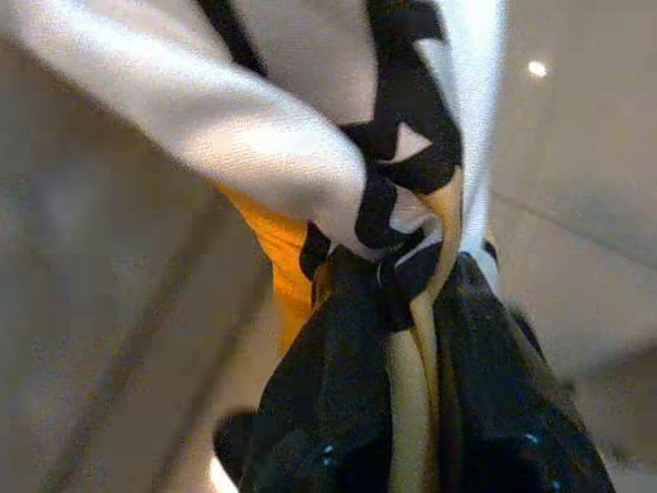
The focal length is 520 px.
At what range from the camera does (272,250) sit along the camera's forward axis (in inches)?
3.70

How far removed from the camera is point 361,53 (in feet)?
0.225

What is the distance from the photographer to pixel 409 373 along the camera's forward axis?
2.81 inches

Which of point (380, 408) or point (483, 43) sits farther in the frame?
point (483, 43)

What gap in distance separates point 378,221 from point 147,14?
4.3 cm

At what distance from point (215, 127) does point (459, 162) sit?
0.114ft

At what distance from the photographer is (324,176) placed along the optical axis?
71 millimetres

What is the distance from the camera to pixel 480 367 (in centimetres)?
6.4

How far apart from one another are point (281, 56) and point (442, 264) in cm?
3.7

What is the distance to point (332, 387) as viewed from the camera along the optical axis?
63mm

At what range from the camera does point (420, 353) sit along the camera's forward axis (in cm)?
7.3

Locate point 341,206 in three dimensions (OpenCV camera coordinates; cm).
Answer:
(0.2, -0.6, 7.3)

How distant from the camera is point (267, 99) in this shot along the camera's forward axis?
68 millimetres

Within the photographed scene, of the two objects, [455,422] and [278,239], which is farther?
[278,239]

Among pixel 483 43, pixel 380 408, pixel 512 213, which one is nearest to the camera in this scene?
pixel 380 408

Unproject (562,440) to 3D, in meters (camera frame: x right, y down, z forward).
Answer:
(0.028, 0.023, 0.059)

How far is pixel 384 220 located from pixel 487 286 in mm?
18
